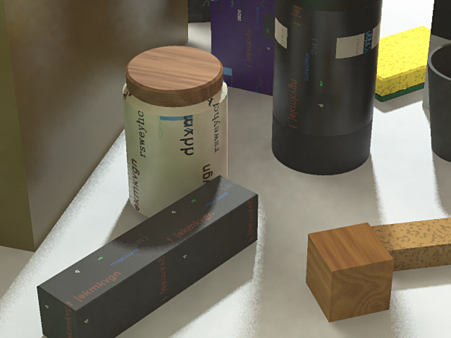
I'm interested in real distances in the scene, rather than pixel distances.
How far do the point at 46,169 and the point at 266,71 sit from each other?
28.1 centimetres

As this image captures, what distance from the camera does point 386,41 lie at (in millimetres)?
1094

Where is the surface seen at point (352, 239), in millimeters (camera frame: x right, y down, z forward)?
(92, 51, 787)

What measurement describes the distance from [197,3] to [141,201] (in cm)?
36.4

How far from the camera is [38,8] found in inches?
30.96

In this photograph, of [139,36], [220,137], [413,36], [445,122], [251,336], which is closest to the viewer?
[251,336]

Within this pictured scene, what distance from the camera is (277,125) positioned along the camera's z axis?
3.090ft

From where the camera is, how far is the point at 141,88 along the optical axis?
818 mm

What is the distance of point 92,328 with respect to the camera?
745 mm

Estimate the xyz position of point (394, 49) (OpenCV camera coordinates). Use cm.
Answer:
(16.8, -11.8, 107.9)

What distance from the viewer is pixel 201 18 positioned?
1185 mm

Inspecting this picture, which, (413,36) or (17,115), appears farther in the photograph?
(413,36)

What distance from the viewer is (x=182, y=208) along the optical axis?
822mm

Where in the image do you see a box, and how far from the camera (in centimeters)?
(149,263), 76.7 centimeters

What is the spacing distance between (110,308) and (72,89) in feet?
0.671

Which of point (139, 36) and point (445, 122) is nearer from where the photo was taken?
point (445, 122)

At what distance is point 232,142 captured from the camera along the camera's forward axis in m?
0.984

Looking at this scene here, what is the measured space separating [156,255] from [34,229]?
0.121 metres
